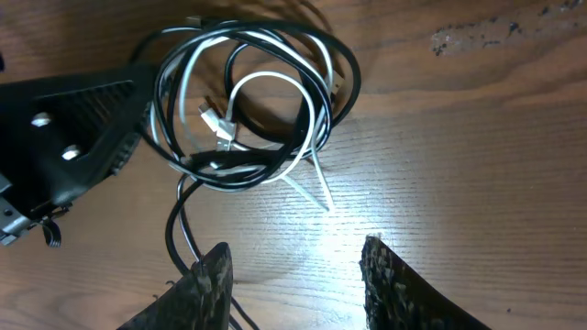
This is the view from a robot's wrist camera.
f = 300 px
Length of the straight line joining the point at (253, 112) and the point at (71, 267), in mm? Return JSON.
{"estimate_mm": 323}
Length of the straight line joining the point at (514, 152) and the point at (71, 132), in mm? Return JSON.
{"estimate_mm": 270}
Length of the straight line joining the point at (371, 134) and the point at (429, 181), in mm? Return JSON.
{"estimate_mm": 54}
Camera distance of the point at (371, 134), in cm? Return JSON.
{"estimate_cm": 21.2}
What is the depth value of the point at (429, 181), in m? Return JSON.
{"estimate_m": 0.212}
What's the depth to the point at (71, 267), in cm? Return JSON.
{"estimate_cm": 36.3}
